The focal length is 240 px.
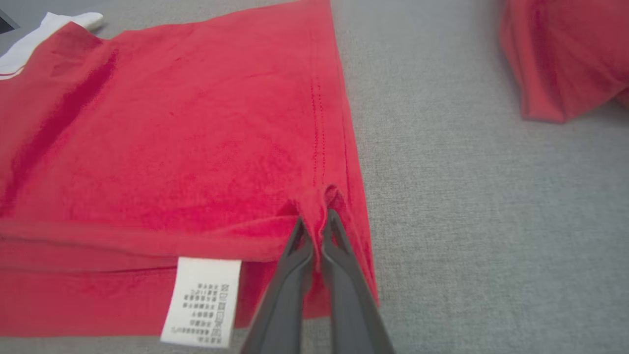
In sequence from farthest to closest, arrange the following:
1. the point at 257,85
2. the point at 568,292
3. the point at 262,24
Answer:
the point at 262,24, the point at 257,85, the point at 568,292

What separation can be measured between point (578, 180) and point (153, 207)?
23.6 centimetres

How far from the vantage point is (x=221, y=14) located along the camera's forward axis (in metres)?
0.225

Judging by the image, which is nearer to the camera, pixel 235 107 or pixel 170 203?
pixel 170 203

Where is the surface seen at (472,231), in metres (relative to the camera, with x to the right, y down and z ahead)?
(0.079, 0.017, 0.120)

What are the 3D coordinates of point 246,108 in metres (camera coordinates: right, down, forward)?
(-0.044, -0.058, 0.160)

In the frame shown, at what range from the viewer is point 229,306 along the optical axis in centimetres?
9.0

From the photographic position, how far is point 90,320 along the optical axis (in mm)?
124

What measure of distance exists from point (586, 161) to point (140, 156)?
26.3 centimetres

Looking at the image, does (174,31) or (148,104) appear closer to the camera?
(148,104)

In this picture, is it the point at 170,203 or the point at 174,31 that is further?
the point at 174,31

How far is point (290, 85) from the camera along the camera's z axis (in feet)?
0.537

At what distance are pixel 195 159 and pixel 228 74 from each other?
70 mm

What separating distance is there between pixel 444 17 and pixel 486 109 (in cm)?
9.7

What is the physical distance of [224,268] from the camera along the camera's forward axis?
0.095m

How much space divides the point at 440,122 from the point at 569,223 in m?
0.083

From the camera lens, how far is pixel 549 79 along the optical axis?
0.432 ft

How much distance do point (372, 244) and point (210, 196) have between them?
0.093m

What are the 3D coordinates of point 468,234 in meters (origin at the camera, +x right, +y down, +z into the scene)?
(0.077, 0.019, 0.119)

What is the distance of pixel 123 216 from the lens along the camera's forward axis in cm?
13.9

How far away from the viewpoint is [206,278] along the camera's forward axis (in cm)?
9.4

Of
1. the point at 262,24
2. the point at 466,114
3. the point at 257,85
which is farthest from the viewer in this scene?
the point at 262,24

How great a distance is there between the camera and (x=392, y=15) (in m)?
0.193
